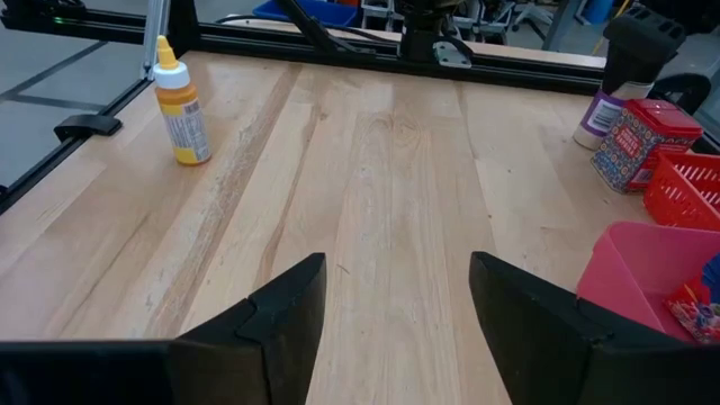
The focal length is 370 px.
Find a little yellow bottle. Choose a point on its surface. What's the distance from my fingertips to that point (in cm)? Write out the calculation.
Where the fingertips would meet: pixel (397, 267), depth ≈ 10.9 cm
Little yellow bottle: pixel (180, 107), depth ≈ 32.3 cm
Ahead = object depth − fingertip depth = 32.3 − 10.9 = 21.4 cm
Right of the fingertips ≈ -17.2 cm
Down from the fingertips ≈ -10.6 cm
Distance = √(ahead² + right² + down²) = √(21.4² + (-17.2)² + (-10.6)²) = 29.4 cm
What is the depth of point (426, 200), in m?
0.358
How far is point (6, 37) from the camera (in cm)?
245.3
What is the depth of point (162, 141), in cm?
39.2
